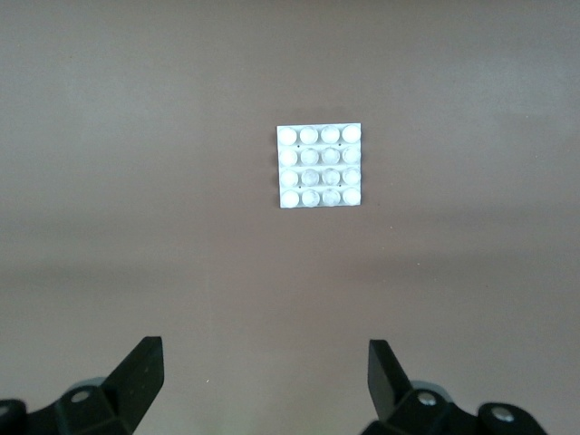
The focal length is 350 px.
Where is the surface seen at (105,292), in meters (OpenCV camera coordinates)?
(-0.321, 0.126, 0.598)

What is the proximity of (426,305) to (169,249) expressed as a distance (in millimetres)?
446

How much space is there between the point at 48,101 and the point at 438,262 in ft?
2.195

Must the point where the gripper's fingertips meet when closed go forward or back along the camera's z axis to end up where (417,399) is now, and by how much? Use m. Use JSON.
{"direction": "back", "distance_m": 0.060}

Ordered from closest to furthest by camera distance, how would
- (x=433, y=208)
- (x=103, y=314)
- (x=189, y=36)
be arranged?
(x=189, y=36) → (x=433, y=208) → (x=103, y=314)

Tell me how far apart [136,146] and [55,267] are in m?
0.255

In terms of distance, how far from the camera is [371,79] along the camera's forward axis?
52.4 centimetres

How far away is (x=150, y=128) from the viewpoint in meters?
0.540

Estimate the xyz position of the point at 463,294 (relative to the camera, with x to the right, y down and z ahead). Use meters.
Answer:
(0.292, 0.130, 0.595)

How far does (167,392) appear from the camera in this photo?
2.097 ft

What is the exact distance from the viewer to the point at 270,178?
55.7 cm

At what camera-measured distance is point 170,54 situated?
517mm

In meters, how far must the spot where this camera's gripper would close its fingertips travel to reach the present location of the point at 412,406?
0.078

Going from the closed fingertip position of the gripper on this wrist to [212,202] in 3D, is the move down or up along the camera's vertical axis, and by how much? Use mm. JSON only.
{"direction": "up", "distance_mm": 86}

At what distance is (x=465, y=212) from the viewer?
56.6 centimetres

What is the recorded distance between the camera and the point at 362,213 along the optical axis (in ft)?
1.863

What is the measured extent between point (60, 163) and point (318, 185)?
41.1cm

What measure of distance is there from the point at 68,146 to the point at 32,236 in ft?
0.547

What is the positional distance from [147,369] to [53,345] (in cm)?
63.3

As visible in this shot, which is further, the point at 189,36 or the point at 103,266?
the point at 103,266

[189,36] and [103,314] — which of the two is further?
[103,314]

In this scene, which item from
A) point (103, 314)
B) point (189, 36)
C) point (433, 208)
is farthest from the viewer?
point (103, 314)

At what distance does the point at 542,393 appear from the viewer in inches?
24.95

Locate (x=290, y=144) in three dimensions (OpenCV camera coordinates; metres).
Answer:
(-0.003, -0.114, 0.538)

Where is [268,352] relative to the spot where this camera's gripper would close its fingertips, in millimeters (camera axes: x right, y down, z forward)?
(-31, 178, 457)

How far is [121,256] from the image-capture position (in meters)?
0.585

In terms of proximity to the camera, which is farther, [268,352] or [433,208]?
[268,352]
